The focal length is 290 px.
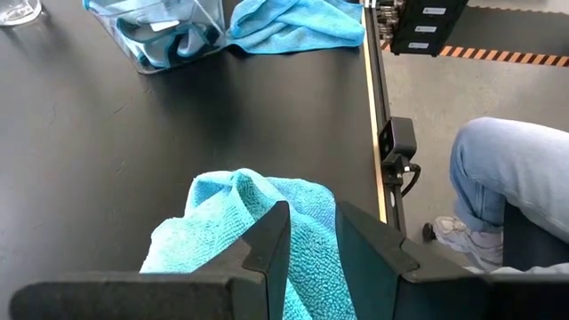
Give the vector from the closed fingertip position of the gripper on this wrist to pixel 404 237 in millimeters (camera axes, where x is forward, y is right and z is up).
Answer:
(-35, 20, 0)

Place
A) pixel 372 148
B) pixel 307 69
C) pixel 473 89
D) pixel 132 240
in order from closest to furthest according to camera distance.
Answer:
pixel 132 240, pixel 372 148, pixel 307 69, pixel 473 89

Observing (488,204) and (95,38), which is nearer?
(95,38)

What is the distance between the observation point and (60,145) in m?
0.375

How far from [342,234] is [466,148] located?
2.520 ft

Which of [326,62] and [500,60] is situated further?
[500,60]

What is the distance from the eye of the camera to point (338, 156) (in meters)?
0.367

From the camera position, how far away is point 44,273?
0.299 m

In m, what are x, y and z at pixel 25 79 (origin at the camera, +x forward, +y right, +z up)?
(0.431, -0.396, 0.126)

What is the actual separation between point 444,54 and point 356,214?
1.873 metres

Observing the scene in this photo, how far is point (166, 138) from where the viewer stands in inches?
14.97

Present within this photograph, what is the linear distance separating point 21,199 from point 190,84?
25.1cm

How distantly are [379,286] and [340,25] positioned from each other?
0.464 metres

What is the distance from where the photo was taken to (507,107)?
56.58 inches

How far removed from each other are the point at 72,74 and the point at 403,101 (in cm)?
137.8

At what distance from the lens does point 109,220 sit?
1.073 feet

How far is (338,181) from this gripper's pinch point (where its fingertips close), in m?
0.245

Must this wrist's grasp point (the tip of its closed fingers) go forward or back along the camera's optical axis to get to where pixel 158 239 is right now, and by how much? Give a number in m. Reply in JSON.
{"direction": "forward", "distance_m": 0.069}

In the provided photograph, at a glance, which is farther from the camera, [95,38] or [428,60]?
[428,60]

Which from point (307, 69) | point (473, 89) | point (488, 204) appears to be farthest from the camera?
point (473, 89)

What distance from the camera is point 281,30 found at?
470 millimetres

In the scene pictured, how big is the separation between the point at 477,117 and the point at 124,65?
1.535m

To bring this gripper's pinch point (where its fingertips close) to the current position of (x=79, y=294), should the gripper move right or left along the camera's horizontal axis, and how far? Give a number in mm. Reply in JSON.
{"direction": "left", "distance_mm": 36}

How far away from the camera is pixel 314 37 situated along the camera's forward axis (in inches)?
18.16

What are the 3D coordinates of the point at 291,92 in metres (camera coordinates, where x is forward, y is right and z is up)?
(0.418, 0.006, 0.101)

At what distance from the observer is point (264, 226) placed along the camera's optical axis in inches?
3.18

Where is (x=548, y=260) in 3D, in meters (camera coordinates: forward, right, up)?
(0.598, 0.548, -0.206)
